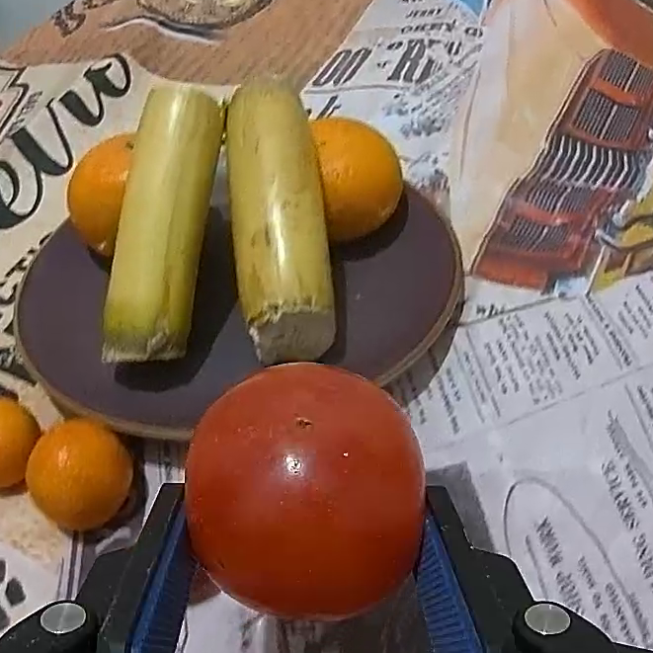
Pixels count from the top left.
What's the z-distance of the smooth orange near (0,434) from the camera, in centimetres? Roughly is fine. roughly 20 centimetres
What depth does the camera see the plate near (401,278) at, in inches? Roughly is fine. roughly 10 inches
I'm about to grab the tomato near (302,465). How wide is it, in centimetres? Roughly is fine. roughly 4 centimetres
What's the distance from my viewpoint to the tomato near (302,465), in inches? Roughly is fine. roughly 4 inches
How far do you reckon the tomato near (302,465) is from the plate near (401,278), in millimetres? roughly 168 millimetres
